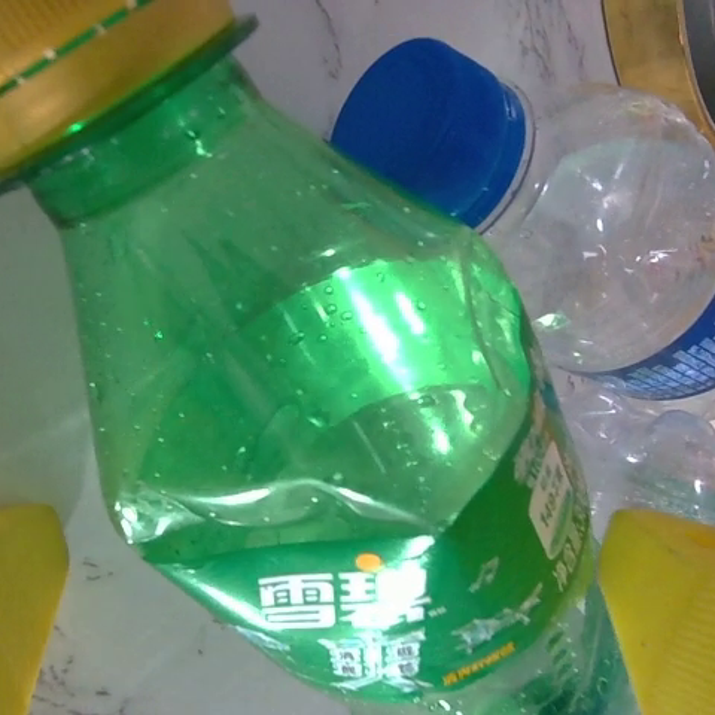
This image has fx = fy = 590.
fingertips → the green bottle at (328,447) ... 3.8 cm
